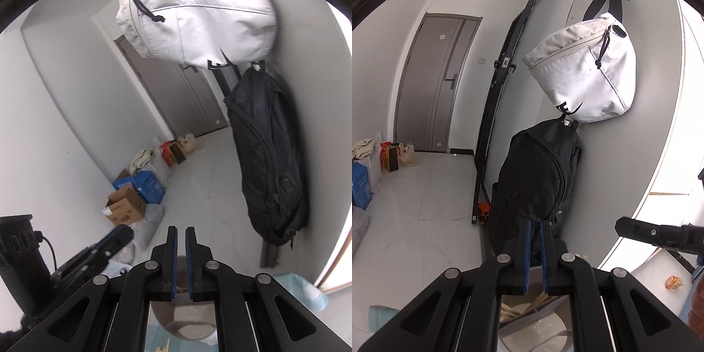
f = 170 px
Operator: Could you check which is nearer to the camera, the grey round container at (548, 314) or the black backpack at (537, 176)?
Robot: the grey round container
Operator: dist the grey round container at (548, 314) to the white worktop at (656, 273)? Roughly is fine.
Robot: about 139 centimeters
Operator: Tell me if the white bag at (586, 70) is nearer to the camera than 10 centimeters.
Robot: no
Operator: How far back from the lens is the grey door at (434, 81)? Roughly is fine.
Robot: about 167 centimeters
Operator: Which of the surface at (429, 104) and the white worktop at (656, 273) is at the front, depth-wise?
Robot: the white worktop at (656, 273)
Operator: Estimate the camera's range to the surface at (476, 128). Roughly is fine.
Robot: about 217 centimeters
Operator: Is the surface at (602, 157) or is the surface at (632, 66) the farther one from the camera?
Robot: the surface at (602, 157)
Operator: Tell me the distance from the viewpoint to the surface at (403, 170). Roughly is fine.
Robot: about 139 centimeters
